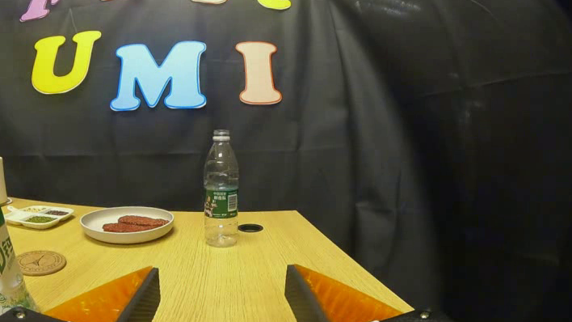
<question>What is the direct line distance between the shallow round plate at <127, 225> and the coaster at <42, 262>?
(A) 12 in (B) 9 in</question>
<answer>B</answer>
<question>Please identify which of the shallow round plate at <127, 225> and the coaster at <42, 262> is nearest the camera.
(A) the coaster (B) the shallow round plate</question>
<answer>A</answer>
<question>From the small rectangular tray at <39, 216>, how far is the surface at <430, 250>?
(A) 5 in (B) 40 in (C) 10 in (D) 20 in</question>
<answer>B</answer>
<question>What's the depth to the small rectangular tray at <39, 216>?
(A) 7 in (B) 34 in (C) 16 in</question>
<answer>C</answer>
